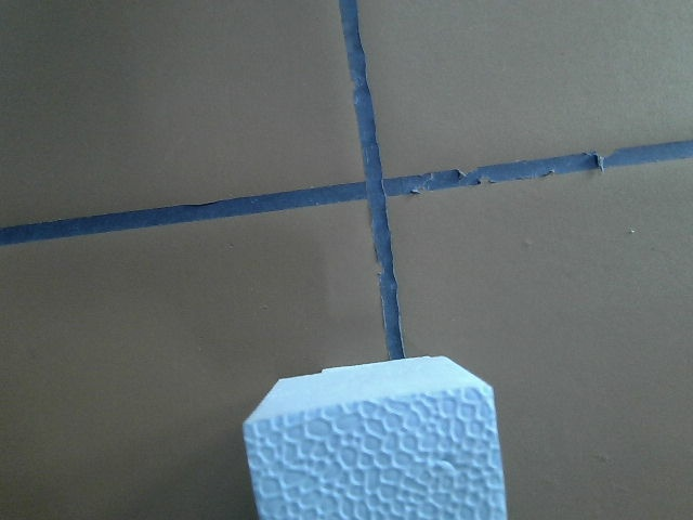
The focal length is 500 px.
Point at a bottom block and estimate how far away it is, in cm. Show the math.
Position in the image: (391, 439)
Opposite edges: (245, 438), (497, 438)
Size in pixels = 497 - 245 = 252 px
Physical size ~ 7.9 cm
Depth = focal length * physical size / size in pixels = 500 * 7.9 / 252 = 15.7 cm
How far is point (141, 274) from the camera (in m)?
0.279
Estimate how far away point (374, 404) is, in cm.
15.8
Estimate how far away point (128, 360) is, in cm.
27.8
